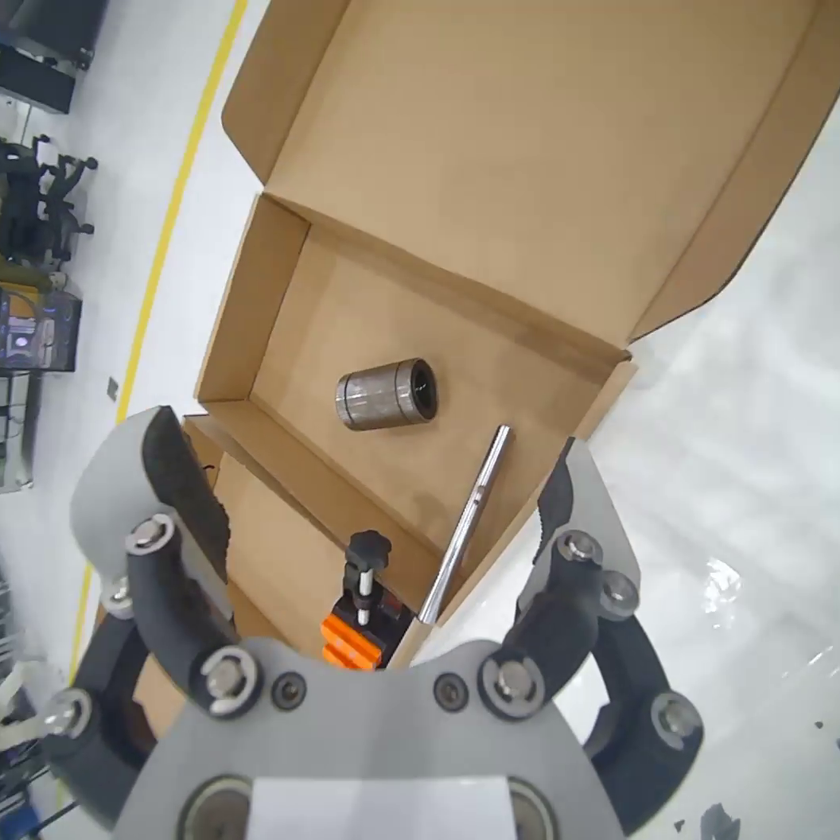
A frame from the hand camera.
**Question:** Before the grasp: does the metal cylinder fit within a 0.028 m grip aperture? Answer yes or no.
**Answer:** No.

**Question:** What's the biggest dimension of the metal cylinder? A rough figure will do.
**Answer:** 0.08 m.

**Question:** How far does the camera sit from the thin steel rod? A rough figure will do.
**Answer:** 0.28 m.

